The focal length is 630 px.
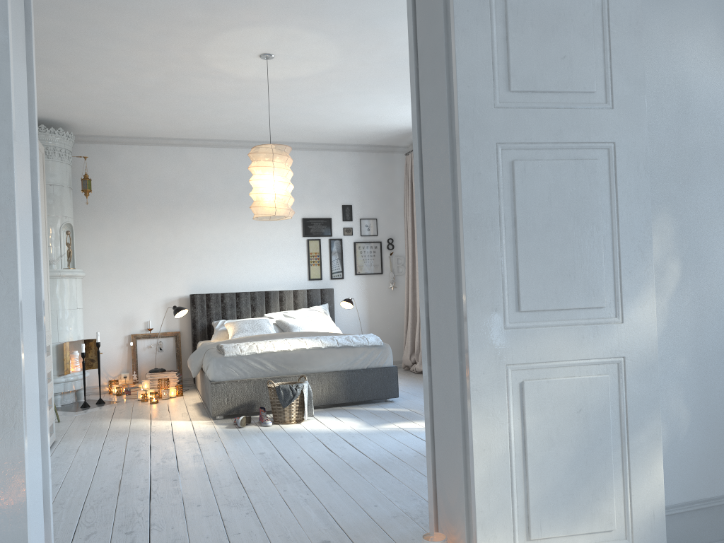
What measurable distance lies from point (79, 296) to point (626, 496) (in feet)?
18.7

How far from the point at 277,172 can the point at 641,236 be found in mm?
3004

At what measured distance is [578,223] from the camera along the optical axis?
2072 millimetres

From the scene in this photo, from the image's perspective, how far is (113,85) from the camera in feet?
17.3

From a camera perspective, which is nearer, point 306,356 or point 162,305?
point 306,356

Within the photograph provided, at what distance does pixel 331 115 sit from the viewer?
21.1ft

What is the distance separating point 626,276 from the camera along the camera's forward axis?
2.10m

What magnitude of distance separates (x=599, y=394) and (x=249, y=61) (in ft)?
12.6

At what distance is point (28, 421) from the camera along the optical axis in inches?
67.0

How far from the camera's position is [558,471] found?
2.05 metres

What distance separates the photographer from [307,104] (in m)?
6.04

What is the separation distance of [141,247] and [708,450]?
610 centimetres

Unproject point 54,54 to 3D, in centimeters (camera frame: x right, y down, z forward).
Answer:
(-222, -165, 453)

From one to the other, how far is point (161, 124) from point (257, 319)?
226 cm

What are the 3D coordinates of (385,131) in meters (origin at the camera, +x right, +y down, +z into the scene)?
(0.27, -1.74, 7.21)

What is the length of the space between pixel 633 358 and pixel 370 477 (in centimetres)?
178

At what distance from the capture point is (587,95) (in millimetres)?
2091

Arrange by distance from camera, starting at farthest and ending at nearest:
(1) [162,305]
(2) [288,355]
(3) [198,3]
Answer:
(1) [162,305] → (2) [288,355] → (3) [198,3]

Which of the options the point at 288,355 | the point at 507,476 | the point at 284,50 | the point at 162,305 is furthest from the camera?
the point at 162,305

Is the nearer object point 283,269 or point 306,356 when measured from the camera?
point 306,356

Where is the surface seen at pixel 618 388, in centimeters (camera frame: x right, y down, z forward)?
(86, 35, 210)

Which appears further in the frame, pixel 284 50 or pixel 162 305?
pixel 162 305

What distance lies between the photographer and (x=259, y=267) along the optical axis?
7.47 metres
